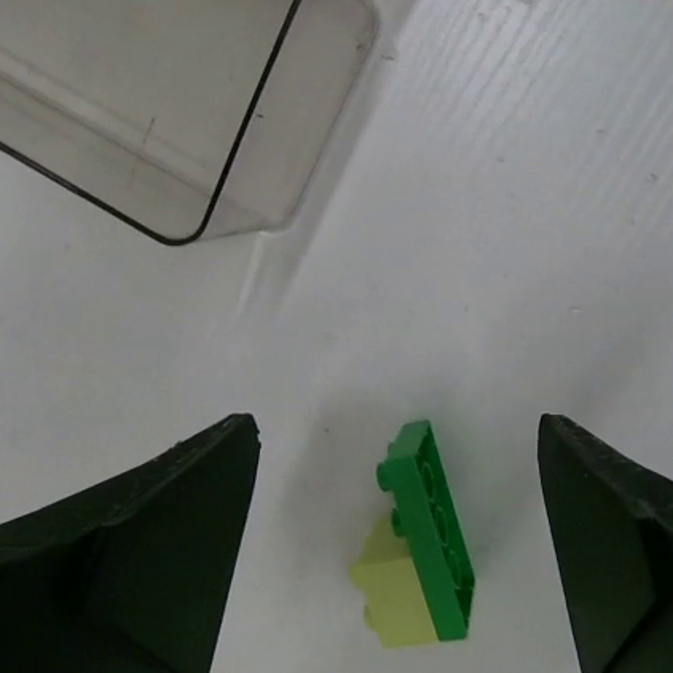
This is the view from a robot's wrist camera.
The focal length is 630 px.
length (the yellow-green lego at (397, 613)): 0.036 m
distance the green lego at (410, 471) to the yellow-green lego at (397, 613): 0.048 m
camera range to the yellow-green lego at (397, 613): 0.195 m
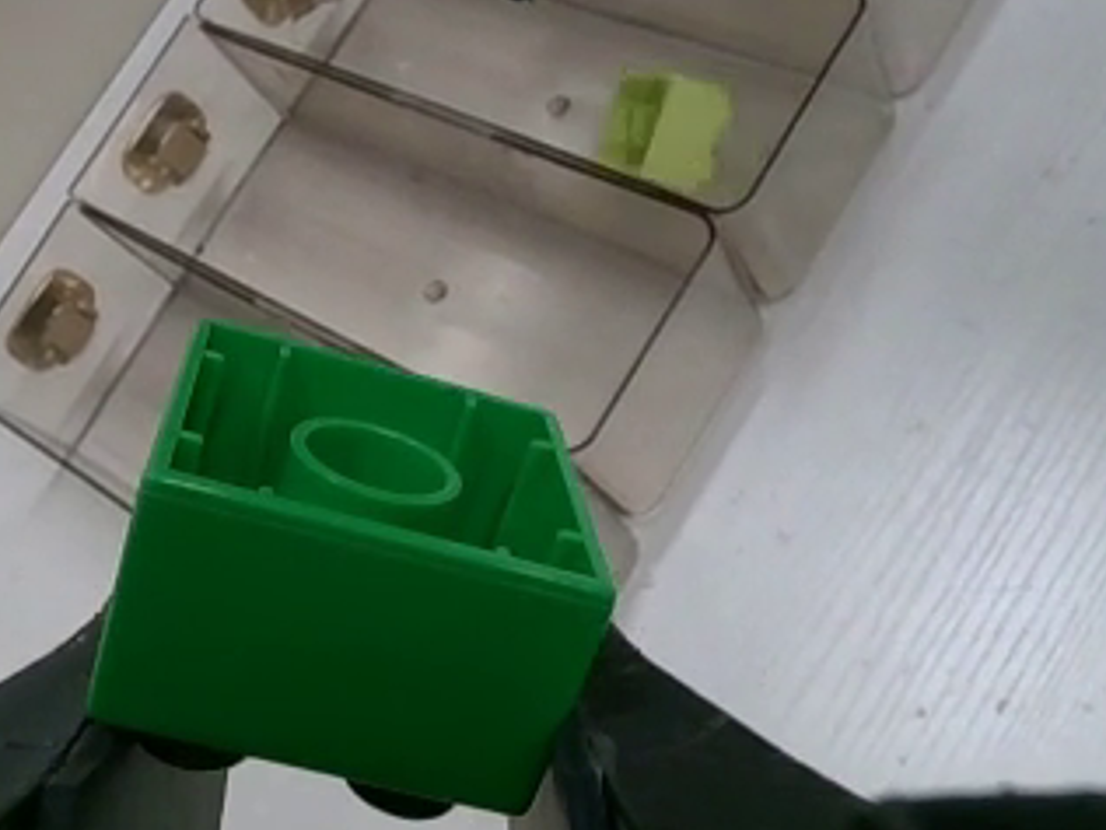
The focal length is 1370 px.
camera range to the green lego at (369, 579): 0.088 m
